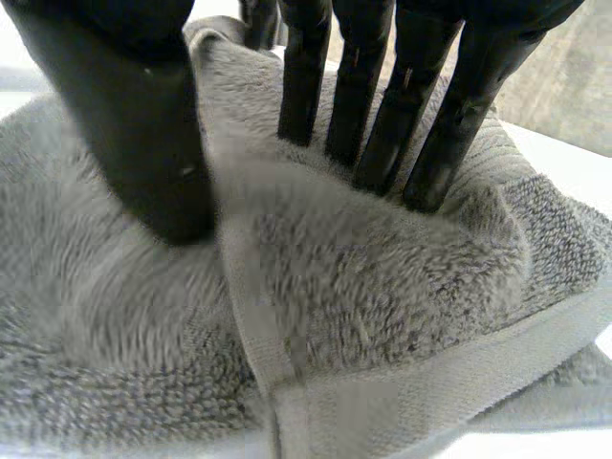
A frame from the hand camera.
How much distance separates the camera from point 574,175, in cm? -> 49.1 cm
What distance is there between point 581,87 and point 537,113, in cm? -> 6.3 cm
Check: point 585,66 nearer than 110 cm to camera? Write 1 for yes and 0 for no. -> 1
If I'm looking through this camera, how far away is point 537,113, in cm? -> 59.0 cm
